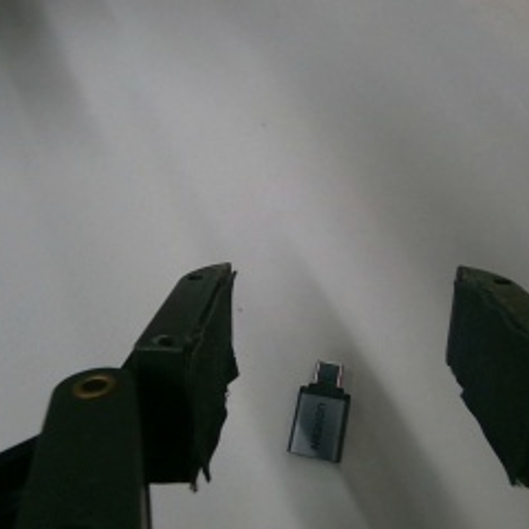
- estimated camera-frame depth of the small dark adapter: 0.130 m
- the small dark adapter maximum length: 0.026 m
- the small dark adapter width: 0.013 m
